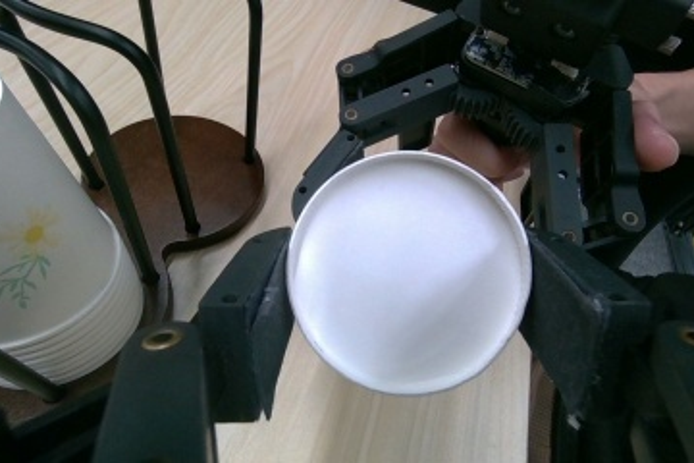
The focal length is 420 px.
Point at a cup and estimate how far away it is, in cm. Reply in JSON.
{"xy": [411, 265], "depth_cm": 8.9}
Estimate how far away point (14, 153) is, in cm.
11.5
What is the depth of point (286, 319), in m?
0.091
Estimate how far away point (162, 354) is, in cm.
6.4
